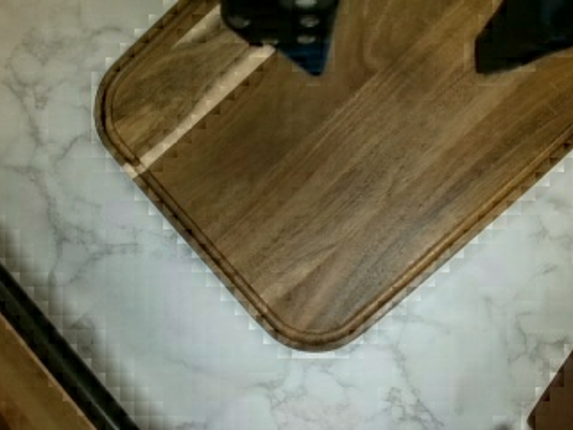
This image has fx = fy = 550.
The handle located at (17, 310) — depth? No need to be exact. Reply in plain English.
Looking through the camera, the handle located at (17, 310) is about 385 mm away.
Can you tell how far the dark wooden tray located at (353, 189) is from the camera? No need to be exact. Reply in plain English.
From where the picture was taken, the dark wooden tray located at (353, 189) is about 447 mm away.
Find the depth of the surface at (145, 386). No need to be exact. Reply in plain English.
Along the camera's viewing axis, the surface at (145, 386) is 471 mm out.
Quick one: depth of the surface at (369, 47)? No need to be exact. Reply in plain English.
The picture puts the surface at (369, 47) at a depth of 450 mm.
distance from camera to the surface at (437, 283)? No need to be exact. Reply in plain English.
Looking through the camera, the surface at (437, 283) is about 450 mm away.
Estimate depth: the surface at (240, 375). No need to be exact. Reply in plain English.
In this image, the depth of the surface at (240, 375) is roughly 462 mm.
